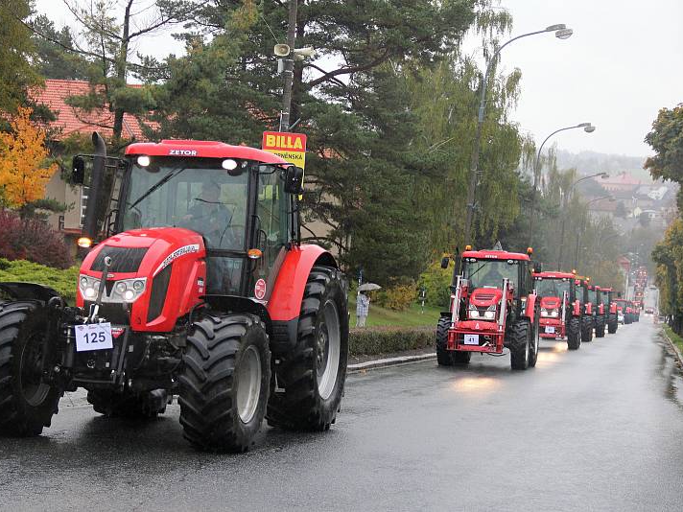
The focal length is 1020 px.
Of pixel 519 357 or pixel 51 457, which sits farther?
pixel 519 357

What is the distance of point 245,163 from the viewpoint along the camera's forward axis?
402 inches

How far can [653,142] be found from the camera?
31.5 m

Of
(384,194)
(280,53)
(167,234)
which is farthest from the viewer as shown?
(384,194)

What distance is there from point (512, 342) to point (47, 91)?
114 feet

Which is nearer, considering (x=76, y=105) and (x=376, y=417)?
(x=376, y=417)

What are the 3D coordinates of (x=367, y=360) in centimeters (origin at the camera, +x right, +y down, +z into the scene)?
(60, 235, 2307)

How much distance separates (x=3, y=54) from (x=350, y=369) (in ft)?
85.8

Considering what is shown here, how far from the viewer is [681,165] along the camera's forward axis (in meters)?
30.4

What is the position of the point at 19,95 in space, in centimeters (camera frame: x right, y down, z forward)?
(-1268, -633, 4005)

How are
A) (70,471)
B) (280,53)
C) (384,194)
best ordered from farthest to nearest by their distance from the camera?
(384,194) → (280,53) → (70,471)

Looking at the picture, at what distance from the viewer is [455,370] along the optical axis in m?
22.8

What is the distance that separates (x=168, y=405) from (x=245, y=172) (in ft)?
12.0

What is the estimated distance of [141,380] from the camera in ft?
29.7

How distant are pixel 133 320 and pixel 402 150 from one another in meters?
28.8

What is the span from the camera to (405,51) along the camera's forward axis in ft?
109

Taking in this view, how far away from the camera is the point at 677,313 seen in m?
61.0

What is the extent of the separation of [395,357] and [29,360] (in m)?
16.5

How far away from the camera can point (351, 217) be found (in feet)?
118

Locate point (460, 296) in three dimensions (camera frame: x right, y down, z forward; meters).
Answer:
(2.87, 0.98, 24.56)

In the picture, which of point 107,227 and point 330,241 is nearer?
point 107,227

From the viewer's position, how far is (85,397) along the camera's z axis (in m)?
12.6

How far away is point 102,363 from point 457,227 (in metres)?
43.2
